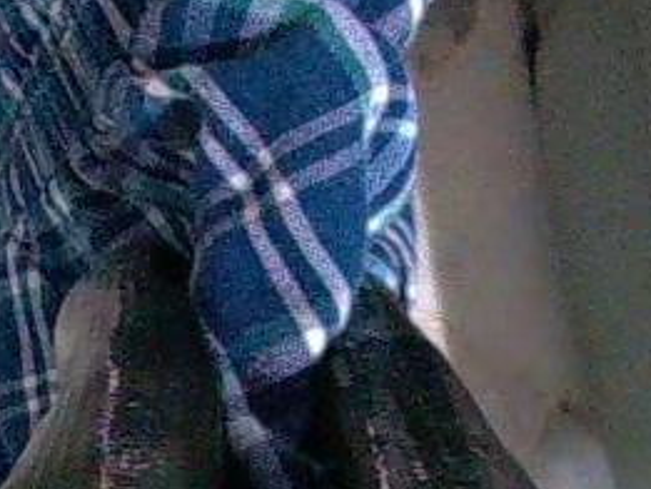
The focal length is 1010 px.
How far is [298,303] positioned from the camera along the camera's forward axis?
73 mm

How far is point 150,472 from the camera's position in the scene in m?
0.061

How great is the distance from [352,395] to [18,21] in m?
0.068

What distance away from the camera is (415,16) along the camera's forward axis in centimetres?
9.3

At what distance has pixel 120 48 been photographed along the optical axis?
0.095m

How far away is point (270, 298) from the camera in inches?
2.89

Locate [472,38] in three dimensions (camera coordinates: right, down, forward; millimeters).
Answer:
(135, -195, 1001)

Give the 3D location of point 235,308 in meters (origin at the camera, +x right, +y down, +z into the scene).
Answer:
(-0.007, 0.005, 0.074)

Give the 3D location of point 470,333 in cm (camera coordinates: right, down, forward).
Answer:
(11.9, 7.6, 89.4)

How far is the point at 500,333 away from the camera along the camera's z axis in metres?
0.903

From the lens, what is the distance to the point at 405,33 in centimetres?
9.2

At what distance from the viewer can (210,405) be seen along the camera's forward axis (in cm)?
6.8

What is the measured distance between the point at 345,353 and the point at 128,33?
4.0 centimetres

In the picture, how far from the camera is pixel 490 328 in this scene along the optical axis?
0.902 meters

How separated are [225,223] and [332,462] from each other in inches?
0.75

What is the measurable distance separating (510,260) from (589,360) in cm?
12.2
